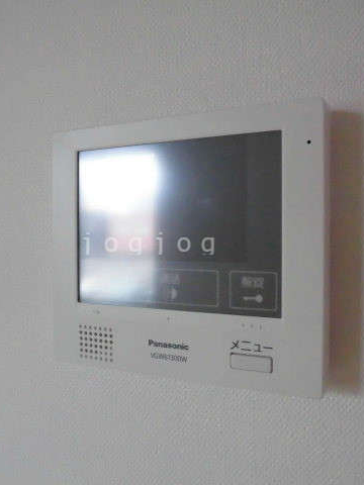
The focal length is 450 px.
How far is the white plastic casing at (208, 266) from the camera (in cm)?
27.6
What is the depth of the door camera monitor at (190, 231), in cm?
27.6
